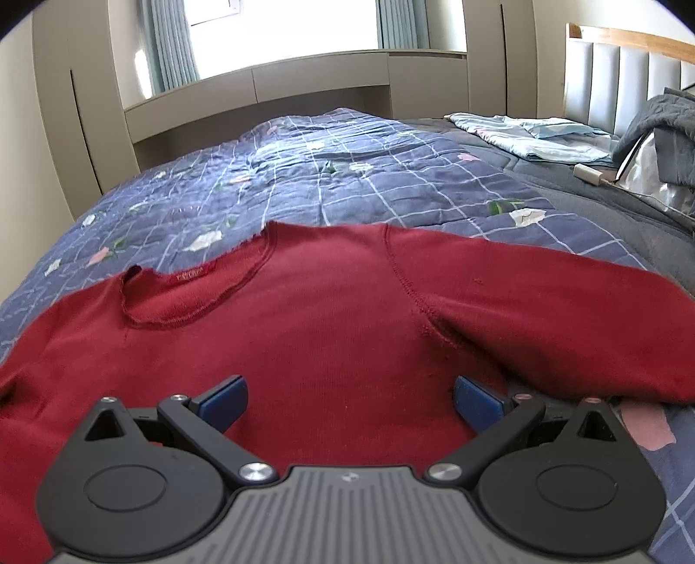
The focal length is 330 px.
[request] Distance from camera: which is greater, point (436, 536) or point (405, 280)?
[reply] point (405, 280)
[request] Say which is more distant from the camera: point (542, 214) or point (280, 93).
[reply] point (280, 93)
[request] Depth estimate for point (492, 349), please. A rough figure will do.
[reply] 0.16 metres
